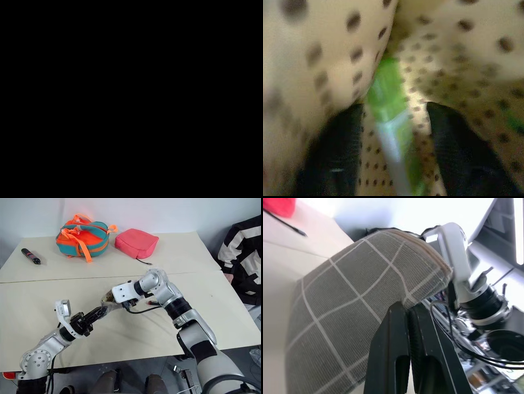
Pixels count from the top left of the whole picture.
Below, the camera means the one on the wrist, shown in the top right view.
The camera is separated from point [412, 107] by 12 centimeters.
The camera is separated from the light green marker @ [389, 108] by 11 centimeters.
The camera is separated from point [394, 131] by 11 centimeters.
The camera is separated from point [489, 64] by 7 centimeters.
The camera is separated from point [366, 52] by 7 centimeters.
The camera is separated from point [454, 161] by 7 centimeters.
